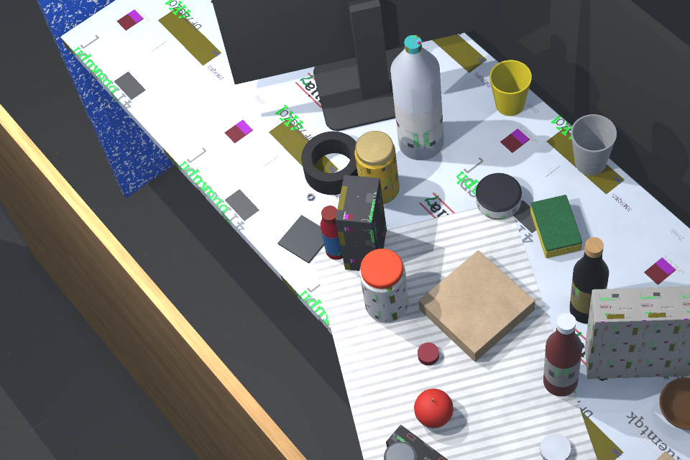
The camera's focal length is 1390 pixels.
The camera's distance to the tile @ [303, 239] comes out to 2.59 meters.
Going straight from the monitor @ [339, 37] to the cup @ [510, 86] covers 0.36 meters.
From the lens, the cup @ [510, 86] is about 2.70 meters away.
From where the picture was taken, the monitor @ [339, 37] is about 2.60 meters away.
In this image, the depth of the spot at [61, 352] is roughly 3.24 meters.
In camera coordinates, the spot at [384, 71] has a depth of 2.67 meters.
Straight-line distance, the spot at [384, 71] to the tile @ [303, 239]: 0.37 meters.
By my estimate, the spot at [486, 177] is 2.59 meters from the camera.
